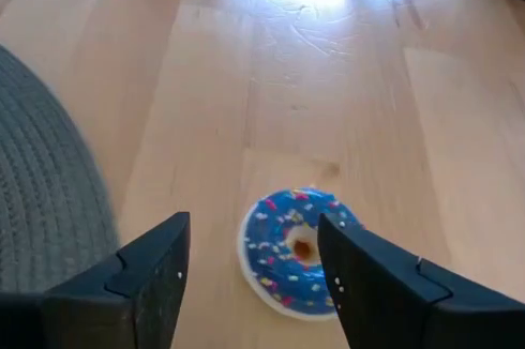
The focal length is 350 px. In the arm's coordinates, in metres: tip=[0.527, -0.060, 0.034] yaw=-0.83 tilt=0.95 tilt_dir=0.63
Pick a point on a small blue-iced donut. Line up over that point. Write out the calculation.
Small blue-iced donut: at (295, 254)
Spot straight below the gripper: (240, 248)
Error right in the image ≈ 0.020 m
Error up in the image ≈ -0.002 m
Image right, in the arm's axes = (cos(yaw), sin(yaw)) = (cos(-0.83), sin(-0.83)) = (0.675, -0.738)
Image up, in the arm's axes = (-sin(yaw), cos(yaw)) = (0.738, 0.675)
Move = error right × image right + error up × image up = 0.020 × (0.675, -0.738) + (-0.002) × (0.738, 0.675) = (0.012, -0.016) m
Goal = tip + move = (0.527, -0.060) + (0.012, -0.016) = (0.539, -0.076) m
Distance to move = √(0.012² + (-0.016)²) = 0.02000 m
Lined up before the move (within 0.02 m)? 0.02000 ≥ 0.02, so no
